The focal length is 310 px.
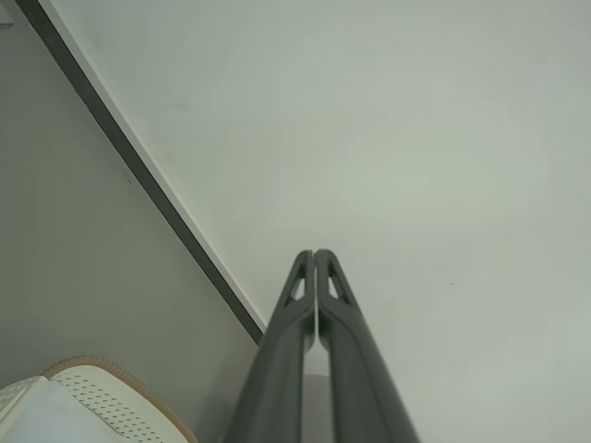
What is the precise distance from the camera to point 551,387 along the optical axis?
852 mm

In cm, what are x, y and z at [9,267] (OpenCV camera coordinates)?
(-41.3, 6.7, 43.5)

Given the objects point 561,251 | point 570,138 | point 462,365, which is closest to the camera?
point 570,138

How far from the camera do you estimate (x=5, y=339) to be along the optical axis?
1.317 feet

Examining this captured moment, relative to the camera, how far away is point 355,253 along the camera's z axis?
72.2 centimetres

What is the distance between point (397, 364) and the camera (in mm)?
889

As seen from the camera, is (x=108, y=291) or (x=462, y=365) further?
(x=462, y=365)

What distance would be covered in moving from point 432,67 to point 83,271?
700mm

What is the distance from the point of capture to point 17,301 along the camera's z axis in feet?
1.408

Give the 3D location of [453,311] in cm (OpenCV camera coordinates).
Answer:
(41.5, 23.7, 76.4)

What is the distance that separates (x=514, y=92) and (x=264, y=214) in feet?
1.759

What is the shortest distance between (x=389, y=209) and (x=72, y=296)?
2.008 ft

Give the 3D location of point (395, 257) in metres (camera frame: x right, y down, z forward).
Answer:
(0.239, 0.086, 0.709)

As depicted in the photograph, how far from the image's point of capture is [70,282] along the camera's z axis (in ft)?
1.666

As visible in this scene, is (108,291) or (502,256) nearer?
(108,291)

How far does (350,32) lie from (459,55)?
7.40 inches

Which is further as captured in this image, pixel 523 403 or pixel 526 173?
pixel 523 403

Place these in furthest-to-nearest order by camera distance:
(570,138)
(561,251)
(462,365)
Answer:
(462,365) > (561,251) > (570,138)

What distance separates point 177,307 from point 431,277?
23.96 inches

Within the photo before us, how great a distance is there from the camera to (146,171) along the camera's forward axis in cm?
68.6

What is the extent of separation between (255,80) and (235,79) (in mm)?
37

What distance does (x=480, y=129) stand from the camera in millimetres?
551

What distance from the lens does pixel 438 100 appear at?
54.0 cm
